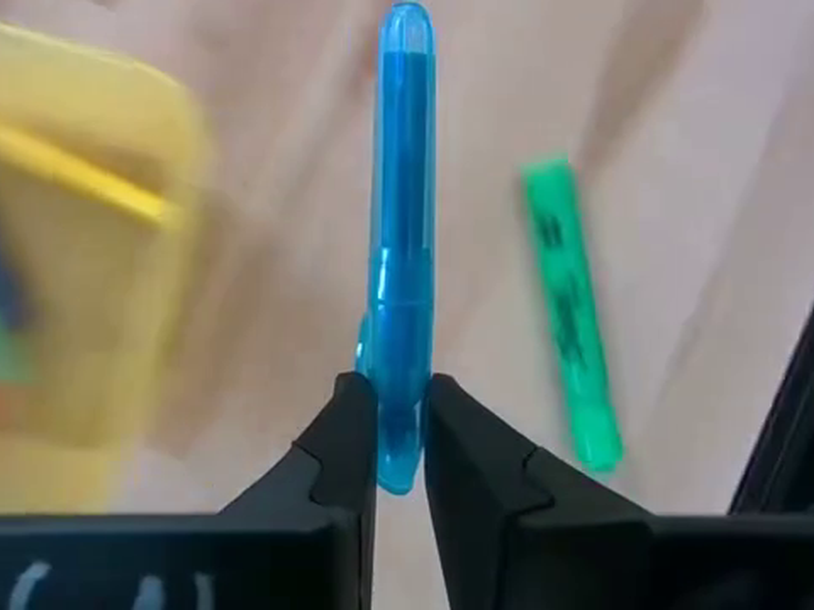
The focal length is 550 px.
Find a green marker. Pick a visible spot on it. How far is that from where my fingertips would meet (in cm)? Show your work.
Where the fingertips would meet: at (405, 406), depth ≈ 11.0 cm
Green marker: at (548, 177), depth ≈ 21.3 cm
Ahead = object depth − fingertip depth = 21.3 − 11.0 = 10.3 cm
Right of the fingertips ≈ 6.5 cm
Down from the fingertips ≈ -7.1 cm
Distance = √(ahead² + right² + down²) = √(10.3² + 6.5² + (-7.1)²) = 14.1 cm
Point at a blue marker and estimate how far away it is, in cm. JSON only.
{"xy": [397, 322], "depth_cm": 9.8}
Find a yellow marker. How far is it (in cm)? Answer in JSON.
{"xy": [43, 160], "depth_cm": 19.1}
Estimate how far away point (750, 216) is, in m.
0.23
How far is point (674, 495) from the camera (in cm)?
22.9
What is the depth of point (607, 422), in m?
0.21
